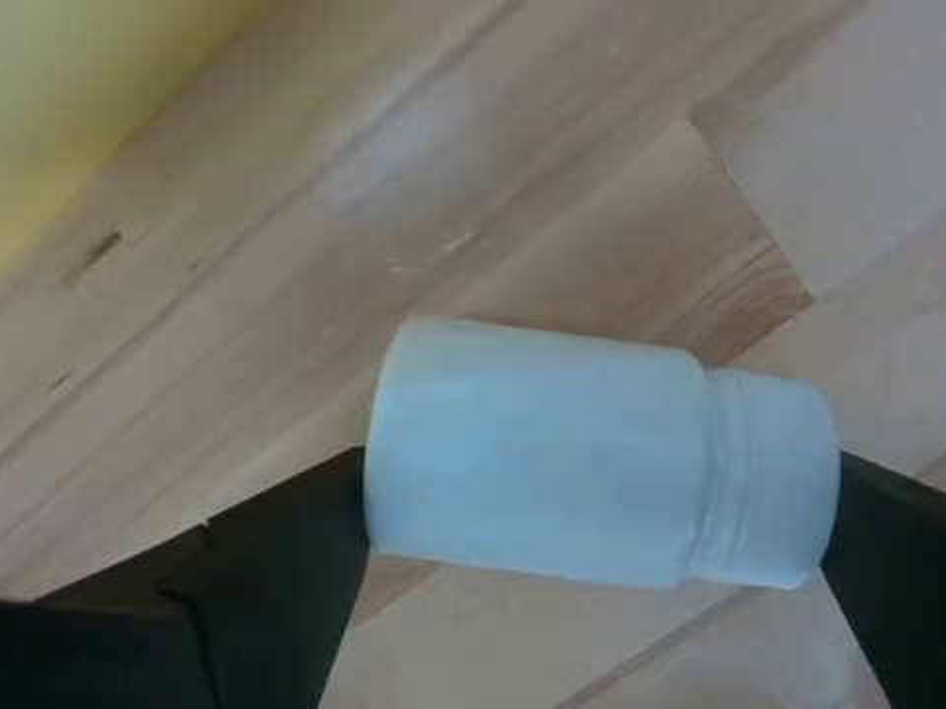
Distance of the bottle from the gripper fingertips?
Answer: 0.016 meters
